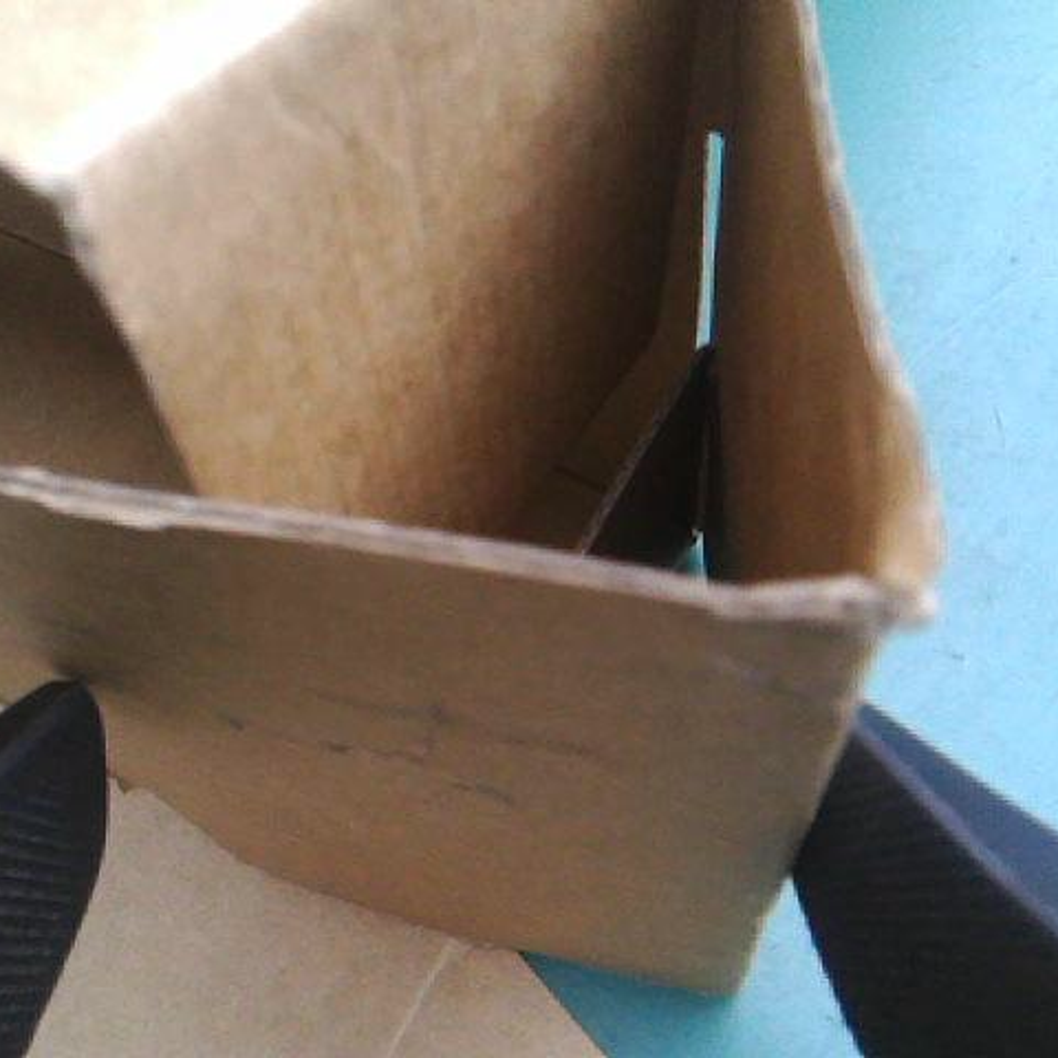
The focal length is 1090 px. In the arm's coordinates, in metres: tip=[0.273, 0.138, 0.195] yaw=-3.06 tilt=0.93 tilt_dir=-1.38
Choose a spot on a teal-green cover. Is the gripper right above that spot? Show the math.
Teal-green cover: pixel (1037, 265)
Spot straight below the gripper: (449, 763)
Offset right in the image ~ 0.142 m
Offset up in the image ~ 0.167 m
Image right, in the arm's axes = (cos(yaw), sin(yaw)) = (cos(-3.06), sin(-3.06)) = (-0.997, -0.082)
Image up, in the arm's axes = (-sin(yaw), cos(yaw)) = (0.082, -0.997)
Move = offset right * image right + offset up * image up = 0.142 * (-0.997, -0.082) + 0.167 * (0.082, -0.997) = (-0.128, -0.178) m
Goal = tip + move = (0.273, 0.138) + (-0.128, -0.178) = (0.145, -0.040) m
Distance to move = sqrt((-0.128)**2 + (-0.178)**2) = 0.219 m
Lined up (within 0.02 m)? 0.219 >= 0.02, so no
